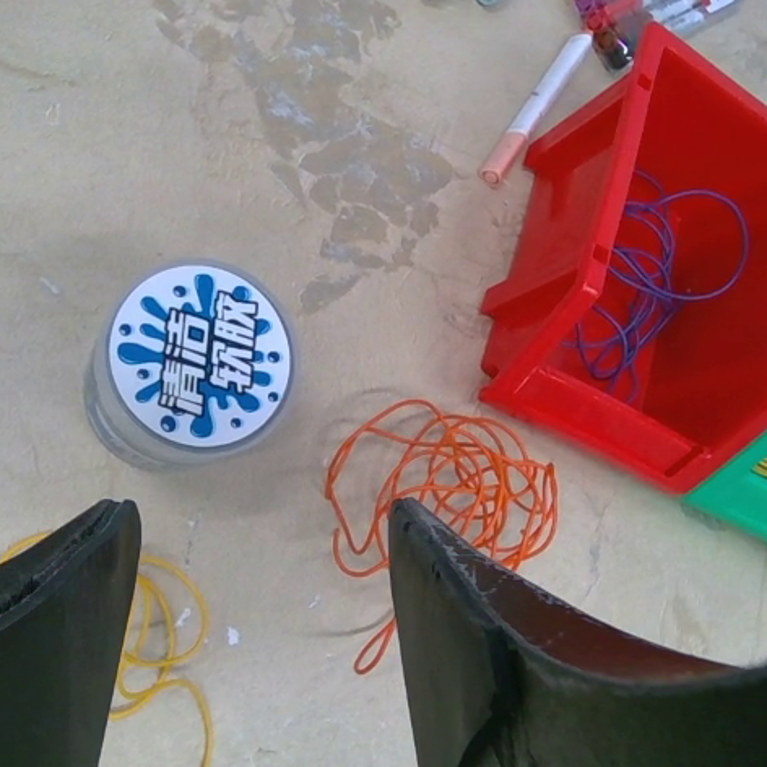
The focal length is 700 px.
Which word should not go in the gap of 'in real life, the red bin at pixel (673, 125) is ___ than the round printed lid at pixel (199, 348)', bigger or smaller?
smaller
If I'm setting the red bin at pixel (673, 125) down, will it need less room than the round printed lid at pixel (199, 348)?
no
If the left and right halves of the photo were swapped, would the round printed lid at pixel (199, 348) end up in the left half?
no
